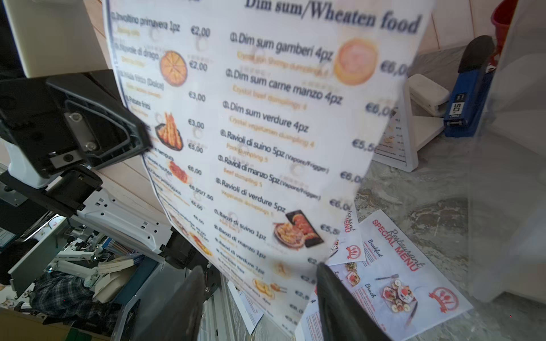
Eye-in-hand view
Query: you're the gripper. is the DIM SUM INN menu near (260, 87) less than 4 inches from your fingertips? (yes/no)
Result: Yes.
